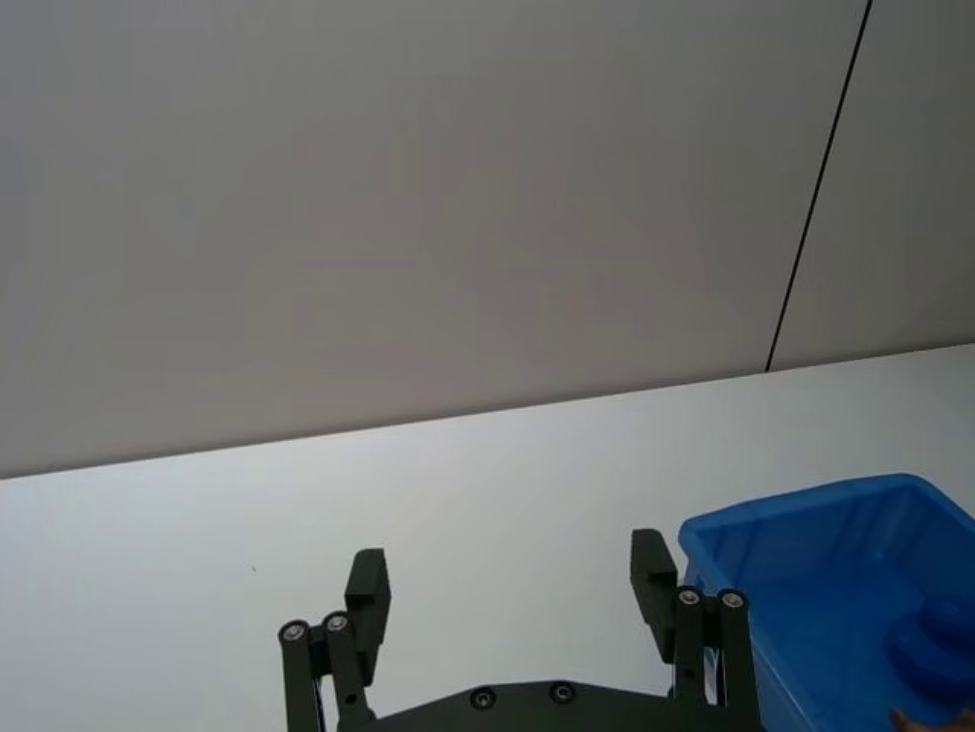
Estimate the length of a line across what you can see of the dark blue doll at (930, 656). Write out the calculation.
Actual size ≈ 5.3 cm
Opposite edges: (930, 598), (930, 700)
Apparent size = 700 − 598 = 102 px
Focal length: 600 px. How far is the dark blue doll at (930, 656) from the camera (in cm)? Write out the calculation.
Depth = focal length × actual size ÷ apparent size = 600 × 5.3 ÷ 102 = 31.2 cm
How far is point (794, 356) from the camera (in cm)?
63.0
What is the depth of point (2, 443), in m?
0.461
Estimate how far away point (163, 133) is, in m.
0.383
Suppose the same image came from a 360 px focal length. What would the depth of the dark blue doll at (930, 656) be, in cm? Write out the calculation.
Depth = focal length × actual size ÷ apparent size = 360 × 5.3 ÷ 102 = 18.7 cm
